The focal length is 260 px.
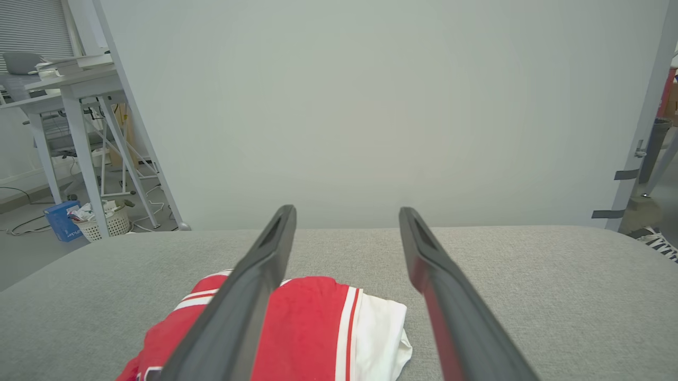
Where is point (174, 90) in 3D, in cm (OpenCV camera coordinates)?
(-42.7, -25.8, 67.2)

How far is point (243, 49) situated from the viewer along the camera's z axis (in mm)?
594

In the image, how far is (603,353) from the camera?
21.6 cm

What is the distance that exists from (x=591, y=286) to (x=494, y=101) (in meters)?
0.38

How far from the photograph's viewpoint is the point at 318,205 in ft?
2.35

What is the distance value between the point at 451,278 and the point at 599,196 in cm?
72.9

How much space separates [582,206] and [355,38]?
2.051 ft

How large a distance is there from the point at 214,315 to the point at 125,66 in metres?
0.89

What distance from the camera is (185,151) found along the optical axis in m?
0.75

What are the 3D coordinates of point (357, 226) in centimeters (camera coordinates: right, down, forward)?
(5.2, 10.2, 71.0)

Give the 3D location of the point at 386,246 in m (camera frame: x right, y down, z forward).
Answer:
(0.076, 0.091, 0.409)

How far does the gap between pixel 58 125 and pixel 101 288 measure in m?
2.67

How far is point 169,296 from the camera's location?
34.8 cm

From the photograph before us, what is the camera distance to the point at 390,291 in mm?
312

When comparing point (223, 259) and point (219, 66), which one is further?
point (219, 66)

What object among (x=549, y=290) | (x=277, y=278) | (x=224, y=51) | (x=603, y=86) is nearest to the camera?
(x=277, y=278)

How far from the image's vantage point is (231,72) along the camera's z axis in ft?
2.04

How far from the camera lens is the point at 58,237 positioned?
142.8 cm

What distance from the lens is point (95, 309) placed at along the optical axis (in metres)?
0.34

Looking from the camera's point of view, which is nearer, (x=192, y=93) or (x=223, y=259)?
(x=223, y=259)

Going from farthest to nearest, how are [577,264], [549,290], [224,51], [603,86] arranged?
[224,51] > [603,86] > [577,264] > [549,290]

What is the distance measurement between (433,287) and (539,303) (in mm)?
291
